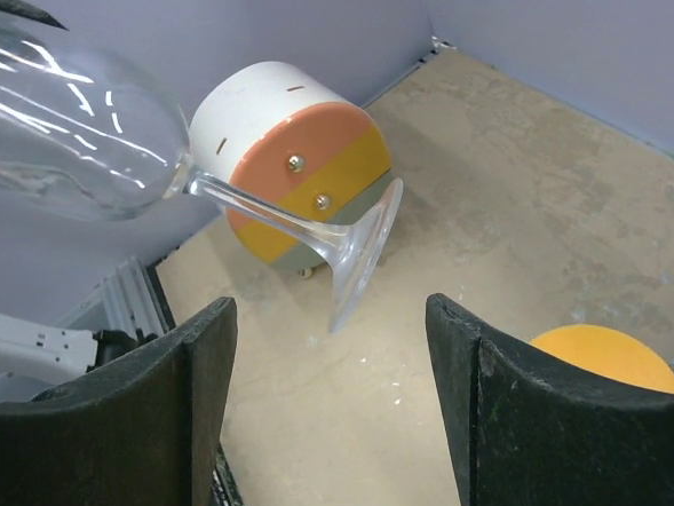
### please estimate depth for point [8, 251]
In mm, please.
727 mm

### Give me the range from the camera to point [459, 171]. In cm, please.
69.5 cm

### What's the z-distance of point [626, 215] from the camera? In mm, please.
562 mm

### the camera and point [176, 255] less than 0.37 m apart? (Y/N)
N

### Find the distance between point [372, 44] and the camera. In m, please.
0.842 m

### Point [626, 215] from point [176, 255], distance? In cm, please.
72.0 cm

